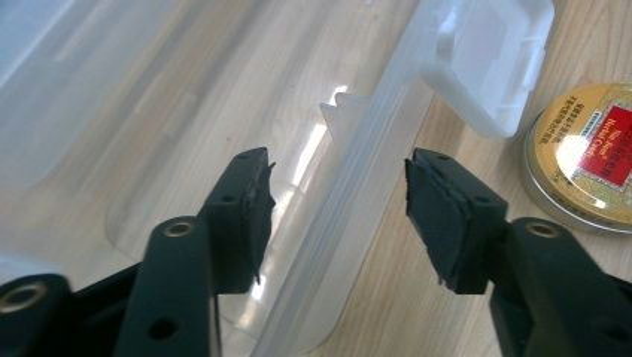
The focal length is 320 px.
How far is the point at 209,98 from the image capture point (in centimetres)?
23.9

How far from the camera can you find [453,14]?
0.095 m

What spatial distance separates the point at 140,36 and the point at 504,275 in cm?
32.8

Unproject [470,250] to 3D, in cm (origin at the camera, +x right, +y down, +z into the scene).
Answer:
(3.8, 1.8, 7.9)

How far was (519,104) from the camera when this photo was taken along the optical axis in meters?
0.125

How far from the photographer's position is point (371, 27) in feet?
0.745

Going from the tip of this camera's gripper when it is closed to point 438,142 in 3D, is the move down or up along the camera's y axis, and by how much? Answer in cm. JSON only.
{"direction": "up", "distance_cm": 2.3}

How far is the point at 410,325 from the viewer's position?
155 mm

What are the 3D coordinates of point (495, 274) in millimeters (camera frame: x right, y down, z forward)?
(43, 23, 77)

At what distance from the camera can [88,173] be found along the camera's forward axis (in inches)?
9.54

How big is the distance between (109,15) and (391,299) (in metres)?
0.355

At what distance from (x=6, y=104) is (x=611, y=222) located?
1.477ft

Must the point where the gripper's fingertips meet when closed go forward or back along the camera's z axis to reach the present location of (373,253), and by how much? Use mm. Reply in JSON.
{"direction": "forward", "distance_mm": 59}

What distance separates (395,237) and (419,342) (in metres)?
0.051

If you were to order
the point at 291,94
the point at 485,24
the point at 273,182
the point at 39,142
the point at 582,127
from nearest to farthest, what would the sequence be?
the point at 485,24
the point at 582,127
the point at 273,182
the point at 291,94
the point at 39,142

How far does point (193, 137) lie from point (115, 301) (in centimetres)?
17.6

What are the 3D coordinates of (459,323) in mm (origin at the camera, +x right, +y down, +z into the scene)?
(67, 68, 150)

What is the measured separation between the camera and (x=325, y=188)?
0.191 m

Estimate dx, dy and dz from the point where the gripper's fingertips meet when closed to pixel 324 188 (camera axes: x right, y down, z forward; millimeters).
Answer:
(-5, 4, 80)

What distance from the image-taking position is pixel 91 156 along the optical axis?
0.247 meters

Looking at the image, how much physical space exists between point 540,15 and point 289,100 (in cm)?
14.2

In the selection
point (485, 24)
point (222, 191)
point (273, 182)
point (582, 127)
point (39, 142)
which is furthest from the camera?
point (39, 142)

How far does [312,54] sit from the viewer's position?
0.758 ft

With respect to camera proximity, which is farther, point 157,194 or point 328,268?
point 157,194

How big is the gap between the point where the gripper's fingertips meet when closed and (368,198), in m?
0.074

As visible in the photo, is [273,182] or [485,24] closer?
[485,24]

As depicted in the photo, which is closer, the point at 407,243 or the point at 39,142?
the point at 407,243
